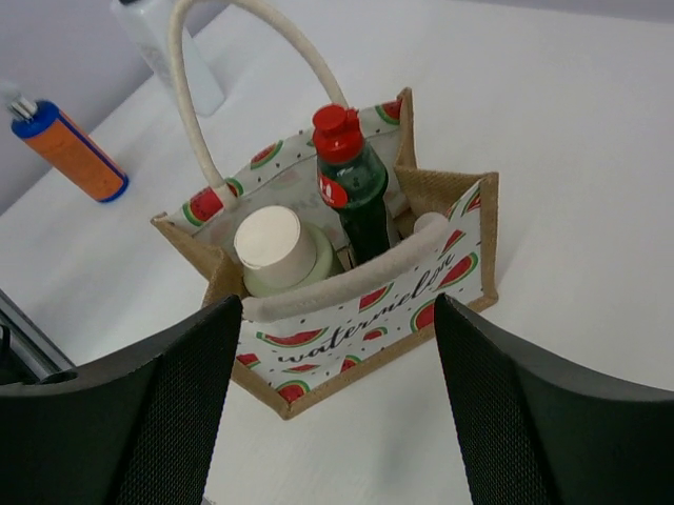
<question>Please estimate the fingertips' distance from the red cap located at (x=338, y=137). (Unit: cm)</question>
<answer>Around 13 cm.</answer>
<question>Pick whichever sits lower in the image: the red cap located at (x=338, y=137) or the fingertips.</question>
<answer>The fingertips.</answer>
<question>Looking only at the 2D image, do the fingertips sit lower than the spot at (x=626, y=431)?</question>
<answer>No.</answer>
